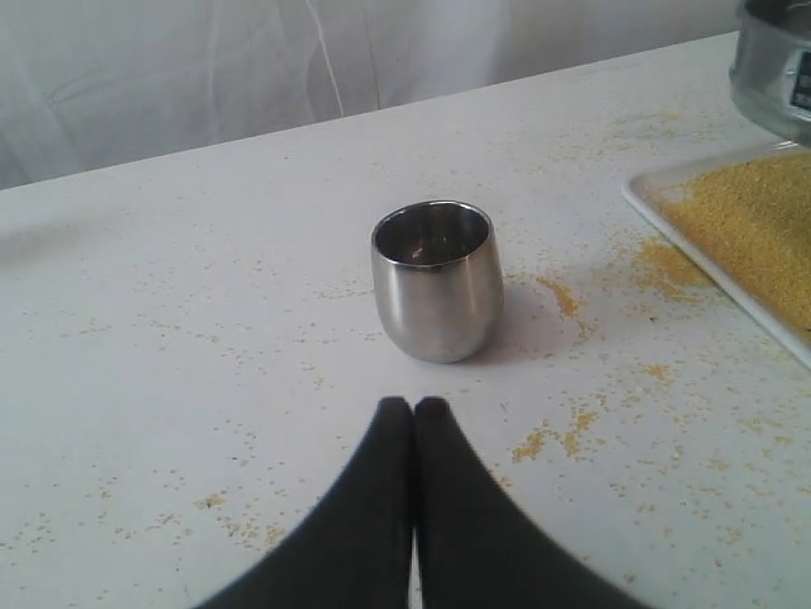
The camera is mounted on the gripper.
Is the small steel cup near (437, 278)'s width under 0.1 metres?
Yes.

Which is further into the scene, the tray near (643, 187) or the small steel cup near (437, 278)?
Of the two, the tray near (643, 187) and the small steel cup near (437, 278), the farther is the tray.

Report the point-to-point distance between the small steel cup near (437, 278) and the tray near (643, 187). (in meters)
Going straight from the small steel cup near (437, 278) to the tray near (643, 187) covers 0.254 metres.

